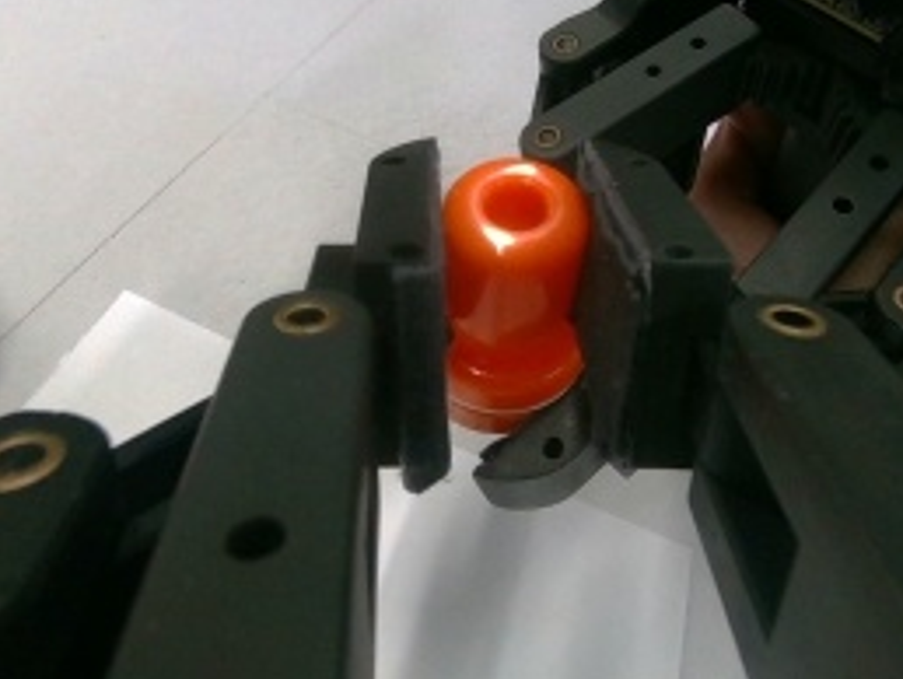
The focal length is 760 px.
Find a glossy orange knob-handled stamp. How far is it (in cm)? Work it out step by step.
Position in the image: (512, 201)
Edge pixels: (516, 159), (516, 425)
Span in pixels = 425 − 159 = 266 px
True span ≈ 3.7 cm
Distance from the camera = focal length × true span / span in pixels = 760 × 3.7 / 266 = 10.6 cm
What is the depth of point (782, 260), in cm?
11.4
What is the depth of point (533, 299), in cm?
9.9
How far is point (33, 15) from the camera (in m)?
0.26
